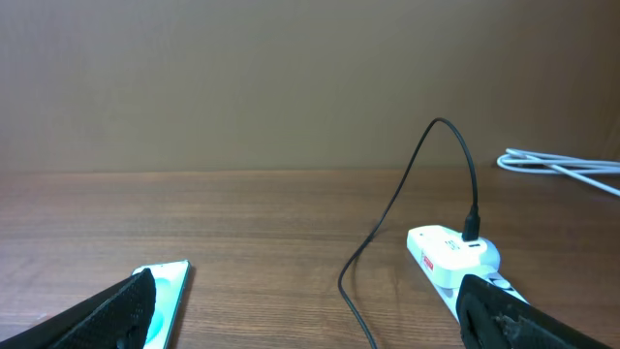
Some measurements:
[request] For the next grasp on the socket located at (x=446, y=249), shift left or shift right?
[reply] right
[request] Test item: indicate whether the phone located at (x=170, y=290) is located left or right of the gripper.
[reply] left
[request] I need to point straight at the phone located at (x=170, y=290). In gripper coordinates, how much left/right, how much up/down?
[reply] left 14.9 cm / down 18.5 cm
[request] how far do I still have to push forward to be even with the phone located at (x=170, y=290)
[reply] 18.4 cm
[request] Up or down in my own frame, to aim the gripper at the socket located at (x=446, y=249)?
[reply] down
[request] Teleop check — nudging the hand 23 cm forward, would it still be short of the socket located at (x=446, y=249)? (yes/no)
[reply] no
